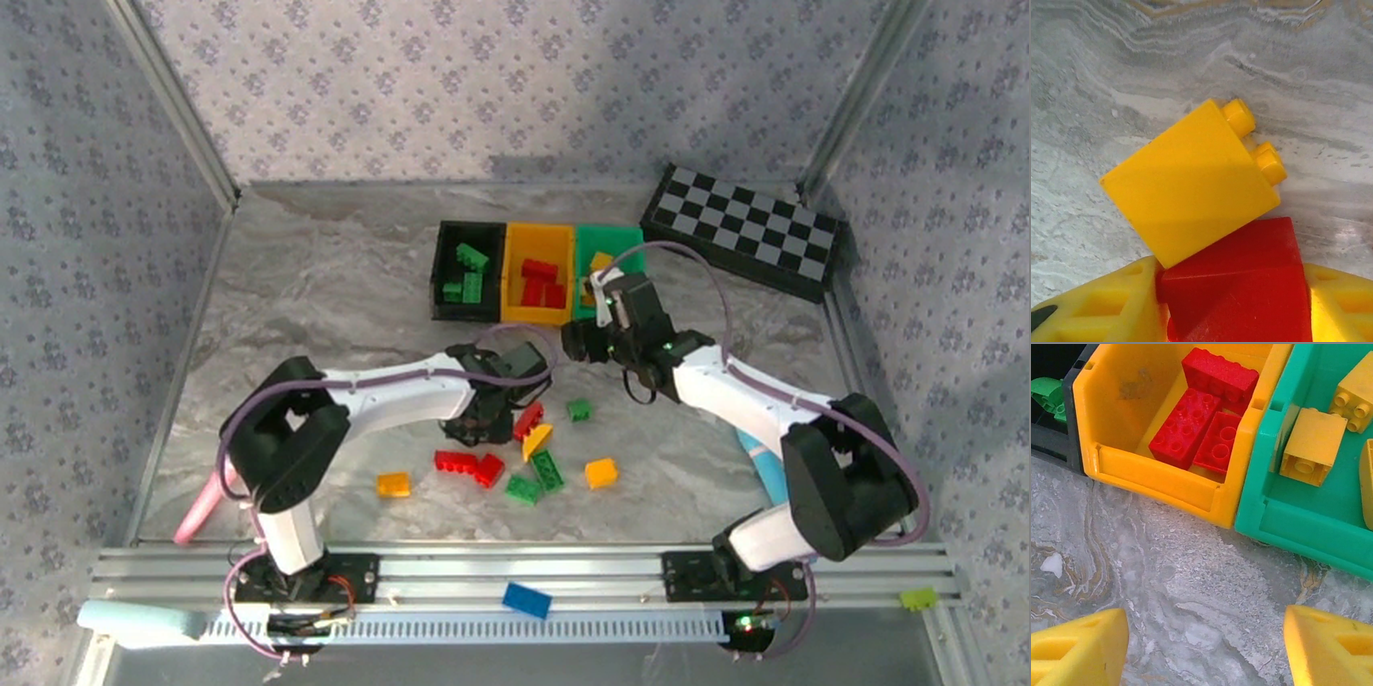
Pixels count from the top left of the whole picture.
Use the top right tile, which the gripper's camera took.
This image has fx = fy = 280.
What's the minimum gripper opening that fits around the yellow brick @ 1193,188 in mm? Digits only. -> 38
Find the depth of the red brick @ 1236,278. [mm] Digits only. -> 73
In this picture, how far from the camera is the yellow brick @ 1193,188 in mm? Digits only. -> 70
What is the distance between the yellow brick @ 1193,188 and the red brick @ 1236,278, measured point to point in mm? Digits only. -> 26
